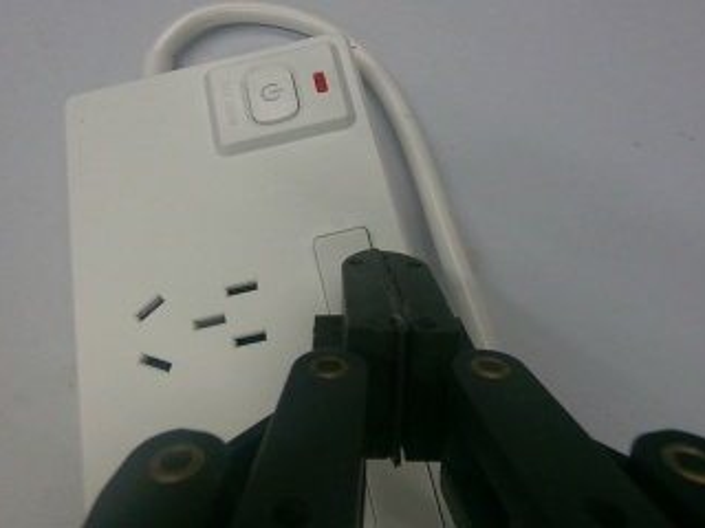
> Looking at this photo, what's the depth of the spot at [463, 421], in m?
0.067 m
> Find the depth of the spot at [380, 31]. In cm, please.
16.7 cm
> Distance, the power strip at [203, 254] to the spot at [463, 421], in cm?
7.9 cm
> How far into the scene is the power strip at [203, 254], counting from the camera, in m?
0.120 m
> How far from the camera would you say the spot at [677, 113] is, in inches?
6.0 in
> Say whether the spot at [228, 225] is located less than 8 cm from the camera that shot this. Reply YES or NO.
NO
